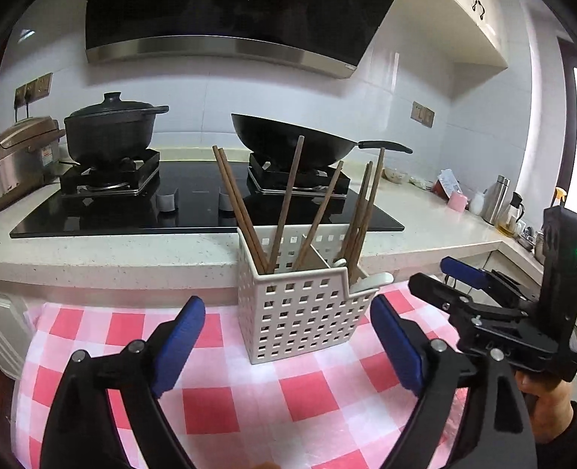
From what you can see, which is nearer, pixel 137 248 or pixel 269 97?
pixel 137 248

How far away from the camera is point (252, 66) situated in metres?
0.629

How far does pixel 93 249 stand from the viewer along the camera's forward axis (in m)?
0.227

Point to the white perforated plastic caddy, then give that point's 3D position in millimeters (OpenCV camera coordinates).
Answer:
(303,319), at (16, 87, 224)

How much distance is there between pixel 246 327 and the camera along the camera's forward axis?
9.52 inches

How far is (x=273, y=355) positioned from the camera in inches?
9.68

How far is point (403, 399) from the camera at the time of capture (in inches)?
8.34

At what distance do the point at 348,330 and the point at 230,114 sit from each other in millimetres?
734

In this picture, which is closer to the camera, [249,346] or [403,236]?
[249,346]

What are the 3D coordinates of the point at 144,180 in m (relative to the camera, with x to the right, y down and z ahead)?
(-0.310, -0.118, 0.423)

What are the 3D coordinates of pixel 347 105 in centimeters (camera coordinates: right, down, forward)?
(23.3, -51.2, 79.6)

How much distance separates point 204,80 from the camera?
0.605m

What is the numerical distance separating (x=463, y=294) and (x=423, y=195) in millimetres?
903

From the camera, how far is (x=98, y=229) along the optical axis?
0.260 m

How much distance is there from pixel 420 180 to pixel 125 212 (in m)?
1.186

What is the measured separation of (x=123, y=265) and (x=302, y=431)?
27.0 centimetres

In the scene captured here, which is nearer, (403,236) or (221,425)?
(221,425)

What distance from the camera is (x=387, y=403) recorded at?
0.684 ft
